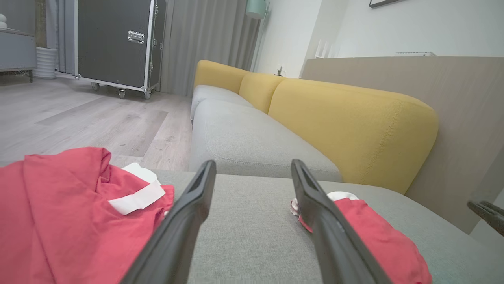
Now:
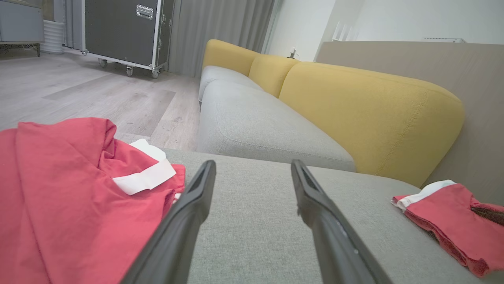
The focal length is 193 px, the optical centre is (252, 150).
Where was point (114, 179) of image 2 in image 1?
[110, 201]
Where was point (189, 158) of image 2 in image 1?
[178, 178]
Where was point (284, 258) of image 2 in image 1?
[262, 263]
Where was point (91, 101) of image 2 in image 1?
[84, 125]
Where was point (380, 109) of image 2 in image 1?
[360, 121]
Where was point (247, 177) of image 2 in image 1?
[232, 193]
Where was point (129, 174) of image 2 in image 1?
[123, 196]
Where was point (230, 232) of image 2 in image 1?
[214, 243]
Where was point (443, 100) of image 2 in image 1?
[416, 110]
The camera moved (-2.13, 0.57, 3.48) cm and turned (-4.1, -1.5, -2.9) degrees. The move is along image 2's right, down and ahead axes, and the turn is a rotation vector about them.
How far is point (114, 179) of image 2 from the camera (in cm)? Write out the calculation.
Same point in image 1: (110, 201)
Lens distortion: small
With the camera's turn undone = (110, 201) rotated by (4.1, 1.5, 2.9) degrees = (118, 179)
Disparity in x = 118 - 114 = 4 px, too small to triangulate
Estimated depth: about 20.0 cm
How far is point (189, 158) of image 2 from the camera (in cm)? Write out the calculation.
Same point in image 1: (178, 178)
Lens distortion: small
With the camera's turn undone = (178, 178) rotated by (4.1, 1.5, 2.9) degrees = (183, 160)
Disparity in x = 183 - 189 = -6 px, too small to triangulate
Estimated depth: about 33.8 cm
